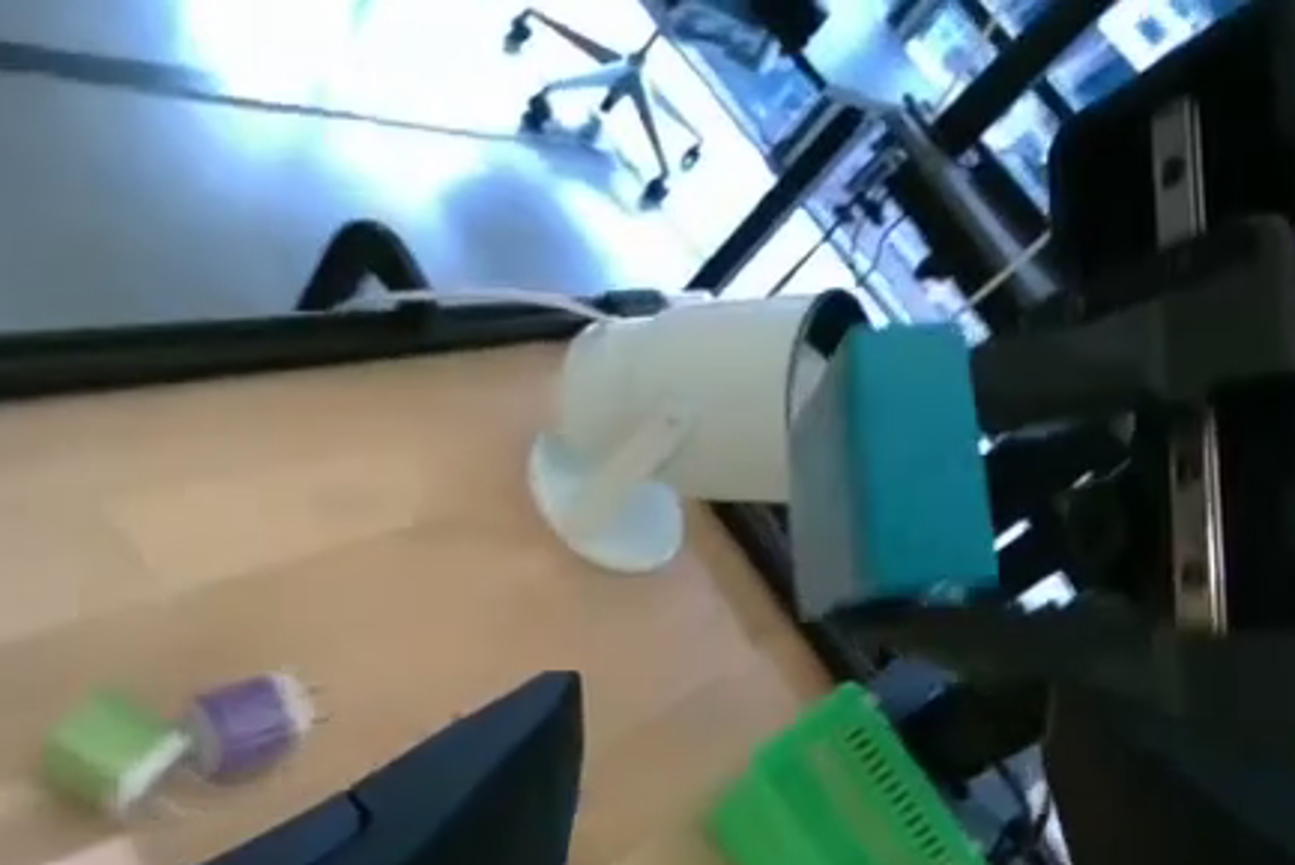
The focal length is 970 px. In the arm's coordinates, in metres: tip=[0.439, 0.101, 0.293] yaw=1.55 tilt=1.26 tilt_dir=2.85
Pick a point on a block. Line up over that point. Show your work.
Block: pixel (892, 495)
Going straight down, the gripper lands: below the picture
Error right in the picture ≈ 0.001 m
Error up in the picture ≈ 0.026 m
Picture right, in the arm's axes = (cos(yaw), sin(yaw)) = (cos(1.55), sin(1.55)) = (0.021, 1.000)
Picture up, in the arm's axes = (-sin(yaw), cos(yaw)) = (-1.000, 0.021)
Move = error right * picture right + error up * picture up = 0.001 * (0.021, 1.000) + 0.026 * (-1.000, 0.021) = (-0.026, 0.002) m
Target = tip + move = (0.439, 0.101) + (-0.026, 0.002) = (0.413, 0.103) m
Distance to move = sqrt((-0.026)^2 + 0.002^2) = 0.026 m
Lined up already (within 0.02 m)? 0.026 >= 0.02, so no
